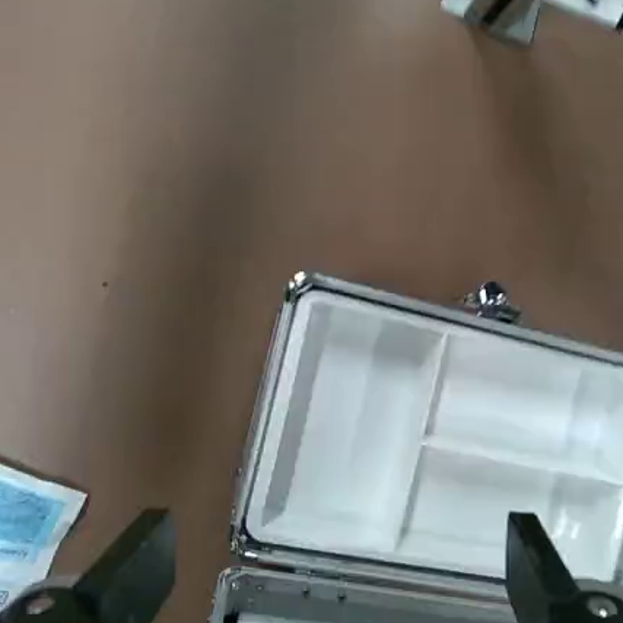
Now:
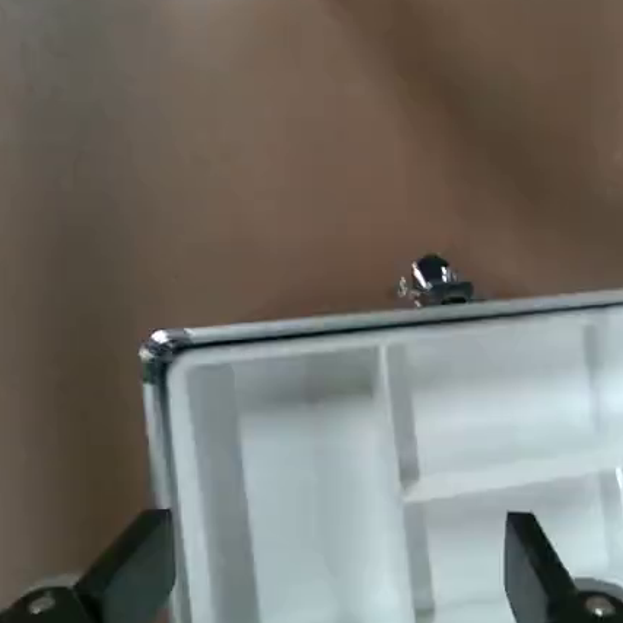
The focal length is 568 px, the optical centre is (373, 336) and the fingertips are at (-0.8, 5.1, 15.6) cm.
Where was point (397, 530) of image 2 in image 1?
[407, 466]
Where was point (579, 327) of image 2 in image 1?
[580, 369]
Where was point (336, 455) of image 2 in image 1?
[380, 399]
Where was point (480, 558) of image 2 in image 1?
[452, 506]
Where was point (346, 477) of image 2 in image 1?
[381, 417]
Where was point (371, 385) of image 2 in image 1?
[422, 358]
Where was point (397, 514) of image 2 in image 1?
[413, 455]
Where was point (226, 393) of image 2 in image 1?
[324, 326]
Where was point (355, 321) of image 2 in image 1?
[432, 310]
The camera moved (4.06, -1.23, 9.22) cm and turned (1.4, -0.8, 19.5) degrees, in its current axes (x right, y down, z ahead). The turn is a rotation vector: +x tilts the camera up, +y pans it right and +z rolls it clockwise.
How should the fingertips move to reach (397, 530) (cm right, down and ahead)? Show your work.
Match in image 1: (407, 466)
Lens distortion: small
Corrected for the turn = (407, 466) rotated by (-1.4, 0.8, -19.5) degrees = (459, 460)
Parallax in y = 460 - 530 = -70 px
Pixels from centre = 460 - 336 = 124 px
Depth = (focal length * move down - pixels from centre * move ahead) / parallax = (568 * (-1.23) - 124 * 9.22) / (-70) = (-698.64 - 1143.28) / (-70) = -1841.92 / (-70) = 26.3 cm
Right of the camera = (x - centre x) * depth / focal length = (397 - 373) * 26.3 / 568 = 1.1 cm
Down from the camera = (y - centre y) * depth / focal length = (530 - 336) * 26.3 / 568 = 9.0 cm
From the fingertips = (right, down, depth) - fingertips = (1.1, 9.0, 26.3) - (-0.8, 5.1, 15.6) = (1.9, 3.9, 10.7) cm
Between the fingers? no
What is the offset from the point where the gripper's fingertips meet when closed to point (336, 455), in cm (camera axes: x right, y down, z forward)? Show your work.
Match in image 1: (380, 399)
Lens distortion: small
Corrected for the turn = (380, 399) rotated by (-1.4, 0.8, -19.5) degrees = (411, 406)
Parallax in x = 411 - 336 = 75 px
Pixels from centre = 411 - 373 = 38 px
Depth = (focal length * move right - pixels from centre * move ahead) / parallax = (568 * 4.06 - 38 * 9.22) / 75 = (2306.08 - 350.36) / 75 = 1955.72 / 75 = 26.1 cm
Right of the camera = (x - centre x) * depth / focal length = (336 - 373) * 26.1 / 568 = -1.7 cm
Down from the camera = (y - centre y) * depth / focal length = (455 - 336) * 26.1 / 568 = 5.5 cm
From the fingertips = (right, down, depth) - fingertips = (-1.7, 5.5, 26.1) - (-0.8, 5.1, 15.6) = (-0.9, 0.4, 10.5) cm
Between the fingers? no
